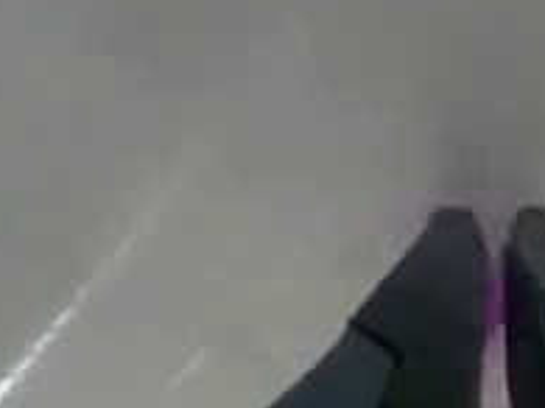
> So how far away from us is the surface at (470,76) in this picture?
9.3 cm
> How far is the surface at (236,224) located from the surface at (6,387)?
4.4 cm
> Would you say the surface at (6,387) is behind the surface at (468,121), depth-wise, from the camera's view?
yes
